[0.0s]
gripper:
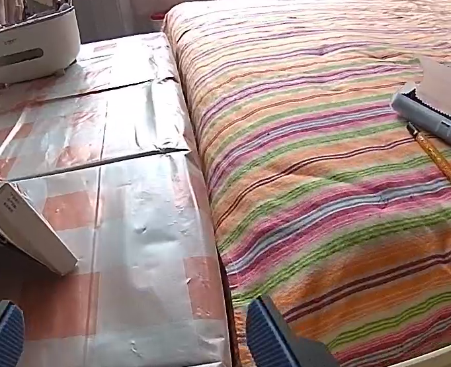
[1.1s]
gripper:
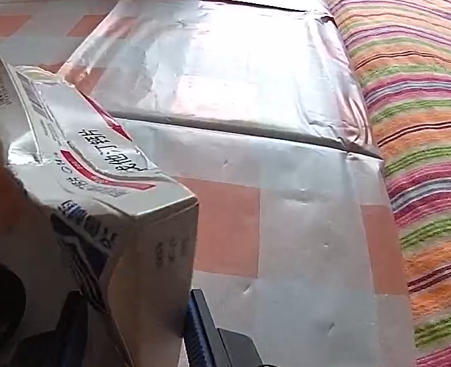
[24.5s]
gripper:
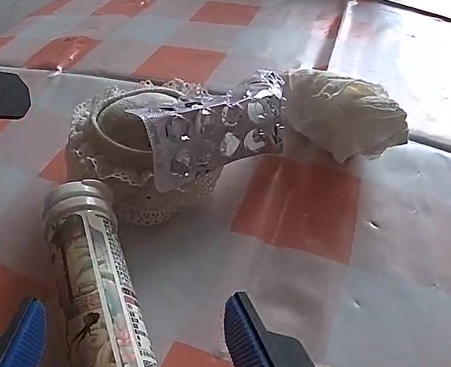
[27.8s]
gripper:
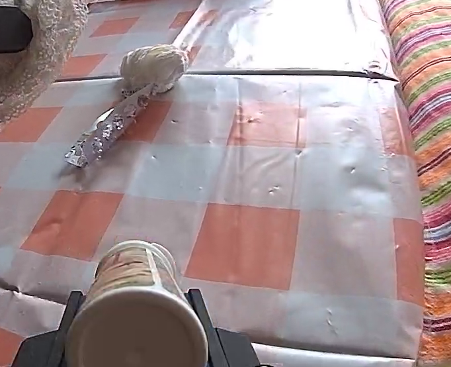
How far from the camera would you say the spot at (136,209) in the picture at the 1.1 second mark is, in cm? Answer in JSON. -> {"value_cm": 8.9}
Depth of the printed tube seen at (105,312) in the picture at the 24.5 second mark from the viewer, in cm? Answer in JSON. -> {"value_cm": 12.3}
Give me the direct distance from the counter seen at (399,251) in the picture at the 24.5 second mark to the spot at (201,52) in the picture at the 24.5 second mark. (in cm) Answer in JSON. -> {"value_cm": 21.3}
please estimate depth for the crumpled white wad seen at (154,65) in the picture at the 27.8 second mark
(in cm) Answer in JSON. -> {"value_cm": 32.5}
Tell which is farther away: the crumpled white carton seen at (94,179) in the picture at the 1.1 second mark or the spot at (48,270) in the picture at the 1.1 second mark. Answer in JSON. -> {"value": "spot at (48,270) in the picture at the 1.1 second mark"}
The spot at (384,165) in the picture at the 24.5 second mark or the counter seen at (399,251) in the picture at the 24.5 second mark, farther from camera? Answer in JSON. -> {"value": "spot at (384,165) in the picture at the 24.5 second mark"}
